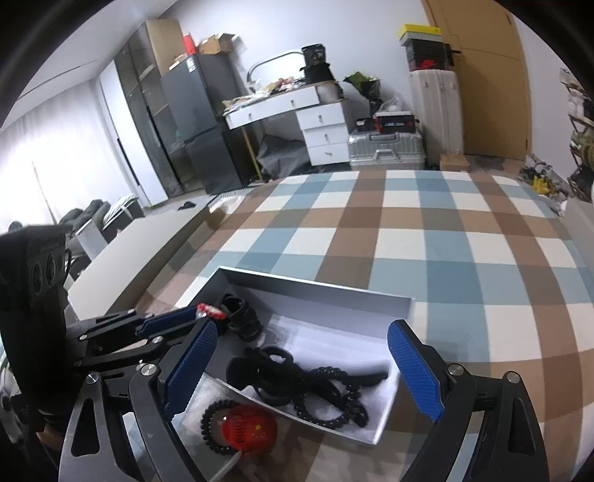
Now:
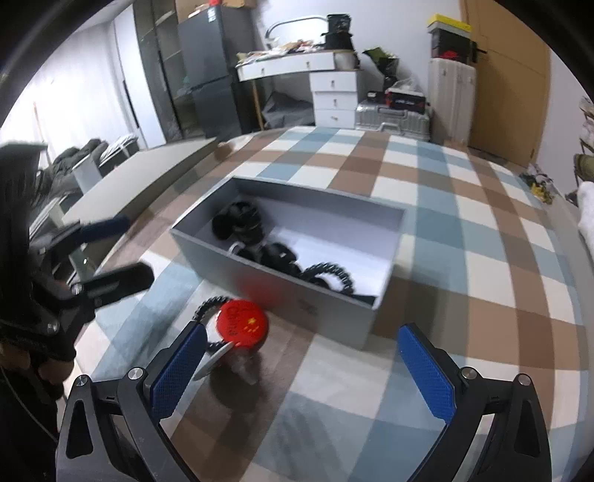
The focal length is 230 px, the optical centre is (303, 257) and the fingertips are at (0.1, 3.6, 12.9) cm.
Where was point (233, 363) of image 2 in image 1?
[244, 469]
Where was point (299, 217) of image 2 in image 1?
[296, 307]
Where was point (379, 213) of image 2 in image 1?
[383, 302]
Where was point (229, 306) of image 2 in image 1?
[234, 412]
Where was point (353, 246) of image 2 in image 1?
[359, 332]
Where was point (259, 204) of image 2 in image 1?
[252, 295]
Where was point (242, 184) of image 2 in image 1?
[232, 276]
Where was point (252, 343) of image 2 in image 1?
[261, 449]
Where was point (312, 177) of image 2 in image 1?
[309, 241]
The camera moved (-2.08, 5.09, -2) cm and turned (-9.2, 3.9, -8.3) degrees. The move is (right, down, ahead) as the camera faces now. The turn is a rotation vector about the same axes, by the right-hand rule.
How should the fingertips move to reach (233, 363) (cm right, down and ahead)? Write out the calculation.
Same point in image 1: (244, 469)
Lens distortion: too large to triangulate
Depth ≈ 15.0 cm
Right of the camera ≈ -5.1 cm
Down from the camera ≈ 7.8 cm
From the fingertips = (right, down, depth) - fingertips = (-5.1, 7.8, 15.0) - (0.1, 3.6, 12.9) = (-5.2, 4.2, 2.1) cm
Would closing now pinch that exact spot? no
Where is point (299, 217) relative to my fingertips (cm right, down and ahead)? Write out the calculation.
Same point in image 1: (296, 307)
Lens distortion: small
Without the rotation = (296, 307) rotated by (9.2, -3.9, 8.3) degrees = (276, 267)
Shift in y = 267 - 217 = 50 px
Pixels from centre = 267 - 257 = 10 px
Depth = (focal length * move down - pixels from centre * move ahead) / shift = (230 * 5.09 - 10 * (-2)) / 50 = (1170.7 - (-20)) / 50 = 1190.7 / 50 = 23.8 cm
Right of the camera ≈ -0.4 cm
Down from the camera ≈ -4.3 cm
From the fingertips = (right, down, depth) - fingertips = (-0.4, -4.3, 23.8) - (0.1, 3.6, 12.9) = (-0.5, -7.9, 10.9) cm
Would closing now pinch that exact spot? no
